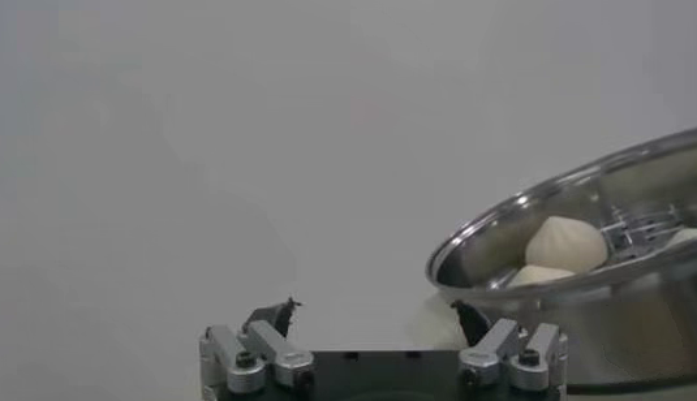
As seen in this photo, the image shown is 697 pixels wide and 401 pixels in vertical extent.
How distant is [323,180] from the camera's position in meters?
0.60

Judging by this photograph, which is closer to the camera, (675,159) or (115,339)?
(675,159)

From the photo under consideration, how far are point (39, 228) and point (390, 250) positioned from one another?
48.2 centimetres

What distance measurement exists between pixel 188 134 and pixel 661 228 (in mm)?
559

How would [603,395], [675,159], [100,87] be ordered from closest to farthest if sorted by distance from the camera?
[603,395], [675,159], [100,87]

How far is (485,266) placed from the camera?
16.96 inches

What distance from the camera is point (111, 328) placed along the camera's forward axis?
1.950 feet

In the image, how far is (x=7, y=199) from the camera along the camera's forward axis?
57.6 centimetres

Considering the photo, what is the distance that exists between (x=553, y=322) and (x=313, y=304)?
0.41 m

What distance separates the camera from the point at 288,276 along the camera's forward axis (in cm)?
60.5

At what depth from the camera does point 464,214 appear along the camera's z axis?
2.020 feet

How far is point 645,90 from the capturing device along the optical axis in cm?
63.8

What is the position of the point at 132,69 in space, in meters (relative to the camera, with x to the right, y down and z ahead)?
(-0.288, -0.174, 0.574)

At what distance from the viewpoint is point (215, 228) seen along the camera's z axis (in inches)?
23.38

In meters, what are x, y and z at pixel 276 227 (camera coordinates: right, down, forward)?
(-0.100, 0.037, 0.599)

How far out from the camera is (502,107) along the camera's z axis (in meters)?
0.61

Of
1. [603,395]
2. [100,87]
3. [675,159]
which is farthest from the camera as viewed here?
[100,87]

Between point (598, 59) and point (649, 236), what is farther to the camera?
point (598, 59)

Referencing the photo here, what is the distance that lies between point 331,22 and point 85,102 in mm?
346

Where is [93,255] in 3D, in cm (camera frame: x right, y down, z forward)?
(-35.1, 7.6, 58.7)

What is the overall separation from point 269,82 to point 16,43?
0.33 meters

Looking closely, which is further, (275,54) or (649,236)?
(275,54)

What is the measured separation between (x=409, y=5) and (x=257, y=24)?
8.24 inches
